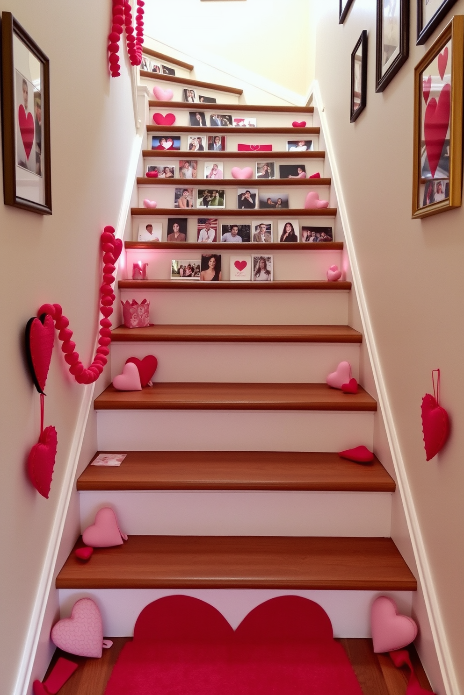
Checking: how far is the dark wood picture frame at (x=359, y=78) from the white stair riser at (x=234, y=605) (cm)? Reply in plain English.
The vector from the dark wood picture frame at (x=359, y=78) to the white stair riser at (x=234, y=605) has a length of 200 centimetres.

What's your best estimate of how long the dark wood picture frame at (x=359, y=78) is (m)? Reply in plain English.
At full length, the dark wood picture frame at (x=359, y=78) measures close to 0.36 metres.

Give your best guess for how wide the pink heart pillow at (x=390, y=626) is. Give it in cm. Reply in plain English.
The real-world width of the pink heart pillow at (x=390, y=626) is close to 12 centimetres.

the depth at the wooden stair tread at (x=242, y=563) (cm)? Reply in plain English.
From the viewpoint of this photo, the wooden stair tread at (x=242, y=563) is 219 centimetres away.

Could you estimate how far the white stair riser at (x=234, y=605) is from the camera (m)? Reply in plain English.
In camera coordinates, the white stair riser at (x=234, y=605) has a depth of 2.17 metres.

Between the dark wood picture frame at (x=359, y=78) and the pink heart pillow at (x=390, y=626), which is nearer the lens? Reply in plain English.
Between the dark wood picture frame at (x=359, y=78) and the pink heart pillow at (x=390, y=626), the nearer to the camera turns out to be the pink heart pillow.

